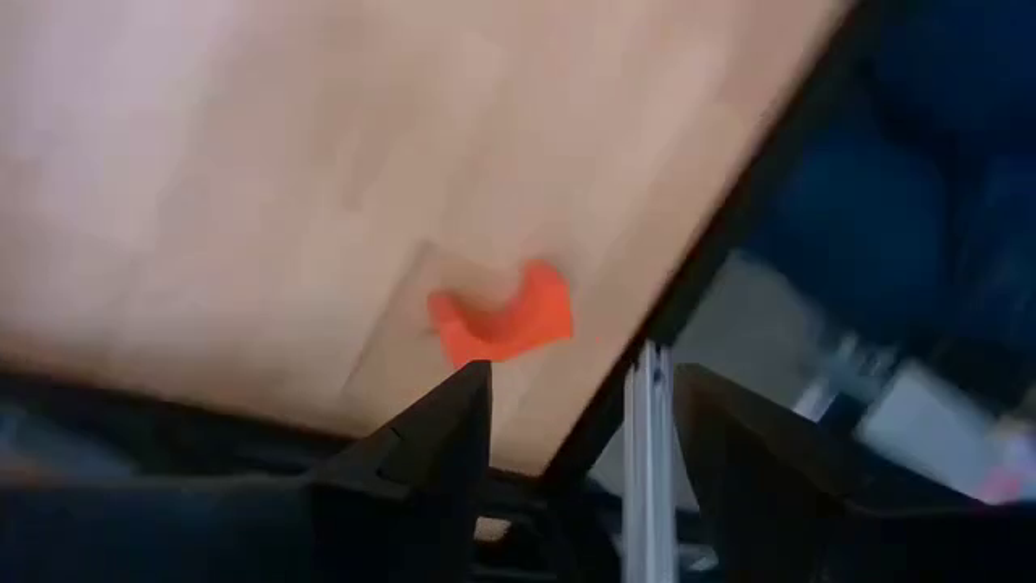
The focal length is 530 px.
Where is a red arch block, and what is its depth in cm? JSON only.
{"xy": [504, 316], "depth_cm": 26.9}
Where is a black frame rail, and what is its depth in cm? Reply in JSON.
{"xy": [730, 227], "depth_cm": 29.9}
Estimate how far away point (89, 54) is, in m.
0.171
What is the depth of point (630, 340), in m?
0.316
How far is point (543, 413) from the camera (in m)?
0.315
